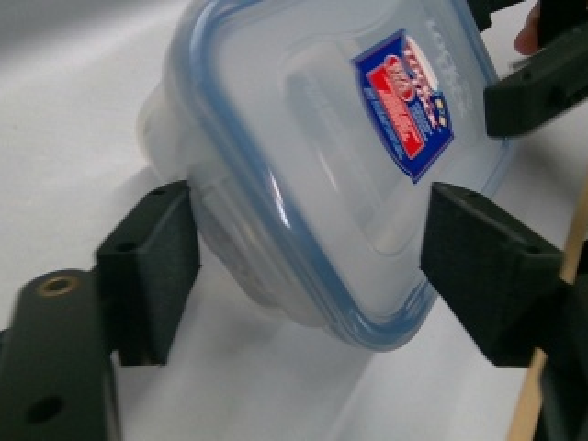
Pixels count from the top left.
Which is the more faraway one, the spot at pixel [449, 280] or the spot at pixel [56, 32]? The spot at pixel [56, 32].
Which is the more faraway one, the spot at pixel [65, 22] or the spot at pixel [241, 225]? The spot at pixel [65, 22].
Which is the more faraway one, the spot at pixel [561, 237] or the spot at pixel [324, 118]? The spot at pixel [561, 237].
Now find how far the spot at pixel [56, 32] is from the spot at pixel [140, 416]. Approx. 13.1 cm.
